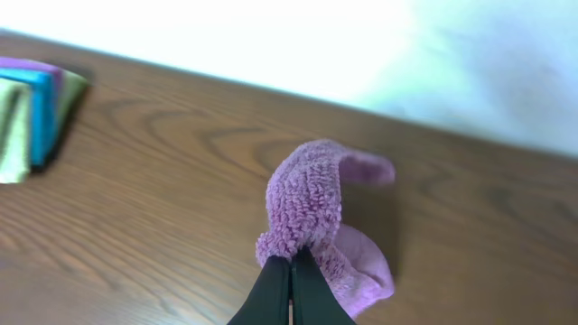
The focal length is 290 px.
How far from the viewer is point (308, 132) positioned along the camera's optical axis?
17.88 inches

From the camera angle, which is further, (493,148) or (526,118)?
(493,148)

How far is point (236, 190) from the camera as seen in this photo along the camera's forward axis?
43.3 centimetres

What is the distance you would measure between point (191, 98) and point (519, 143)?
508 millimetres

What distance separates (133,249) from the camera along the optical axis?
1.374 feet

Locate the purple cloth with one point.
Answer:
(311,203)

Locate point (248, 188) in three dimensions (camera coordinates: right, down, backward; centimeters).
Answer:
(-5.5, 4.0, -43.2)

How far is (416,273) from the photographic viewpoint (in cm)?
36.7

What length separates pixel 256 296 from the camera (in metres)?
0.065

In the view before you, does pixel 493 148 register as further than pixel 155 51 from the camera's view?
No

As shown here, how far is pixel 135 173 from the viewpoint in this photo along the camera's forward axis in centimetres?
46.1

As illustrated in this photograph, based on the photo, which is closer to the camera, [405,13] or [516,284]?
[405,13]

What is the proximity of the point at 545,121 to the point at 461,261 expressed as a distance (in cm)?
20.2

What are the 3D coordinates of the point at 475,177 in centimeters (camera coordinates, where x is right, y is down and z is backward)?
(26.1, 2.2, -40.2)

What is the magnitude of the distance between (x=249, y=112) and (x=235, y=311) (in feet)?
0.956

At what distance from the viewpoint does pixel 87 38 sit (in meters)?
0.552

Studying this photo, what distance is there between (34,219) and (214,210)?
11.41 inches

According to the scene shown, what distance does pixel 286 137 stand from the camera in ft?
1.494
